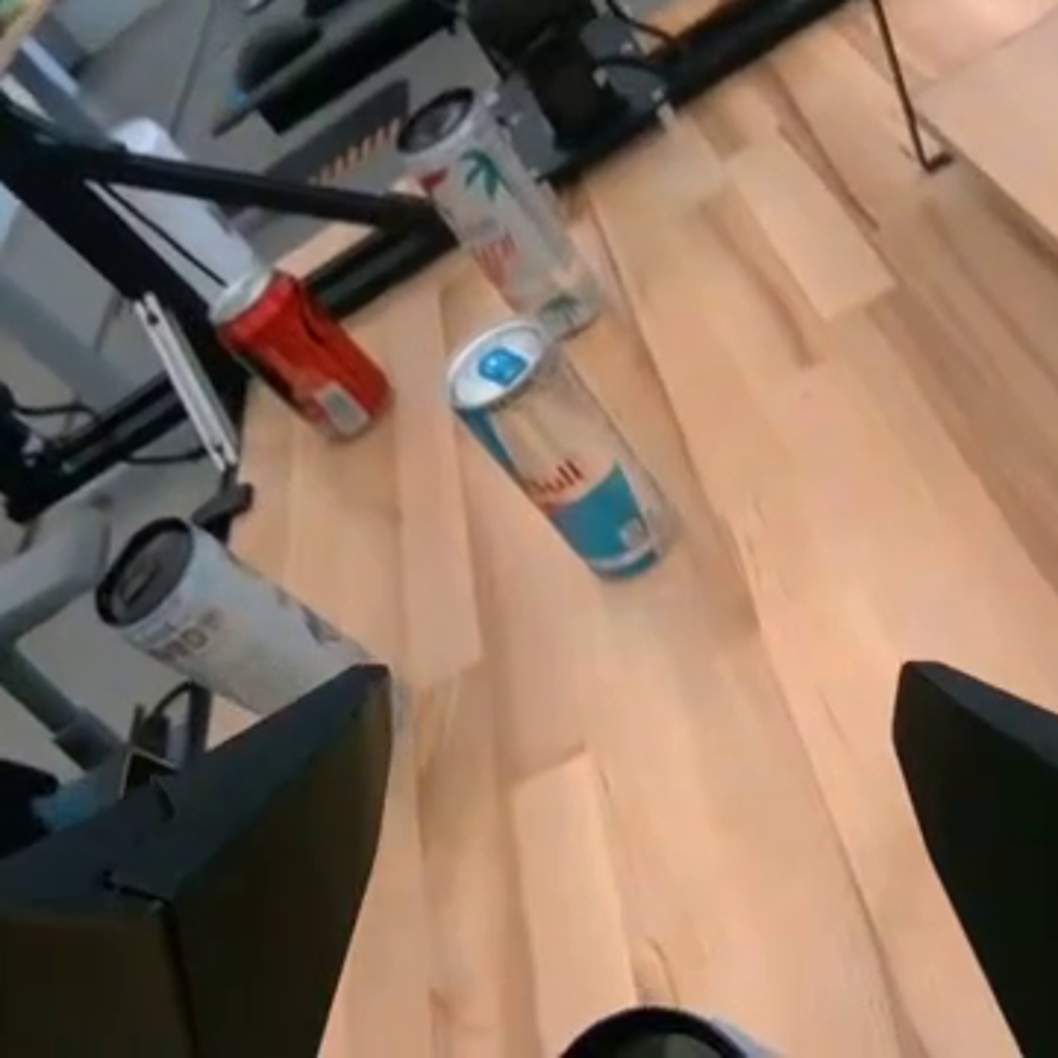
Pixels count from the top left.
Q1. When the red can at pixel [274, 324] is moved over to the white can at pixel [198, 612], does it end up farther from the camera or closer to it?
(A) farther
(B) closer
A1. B

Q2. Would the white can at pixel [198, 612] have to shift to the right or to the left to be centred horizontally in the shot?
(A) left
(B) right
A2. B

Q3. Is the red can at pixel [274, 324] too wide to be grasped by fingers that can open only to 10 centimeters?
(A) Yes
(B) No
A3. B

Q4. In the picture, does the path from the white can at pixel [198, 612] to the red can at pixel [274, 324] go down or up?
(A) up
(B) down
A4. A

